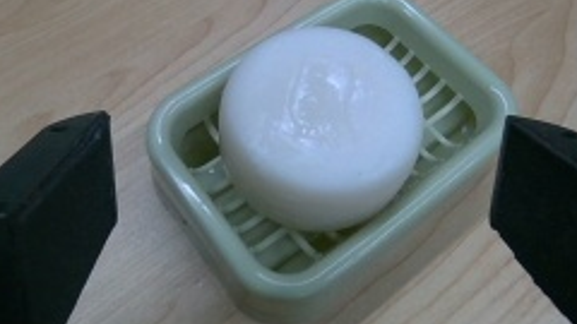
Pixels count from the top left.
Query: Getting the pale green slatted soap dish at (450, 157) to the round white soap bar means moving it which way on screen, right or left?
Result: Left
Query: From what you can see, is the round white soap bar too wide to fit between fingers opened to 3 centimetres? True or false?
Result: True
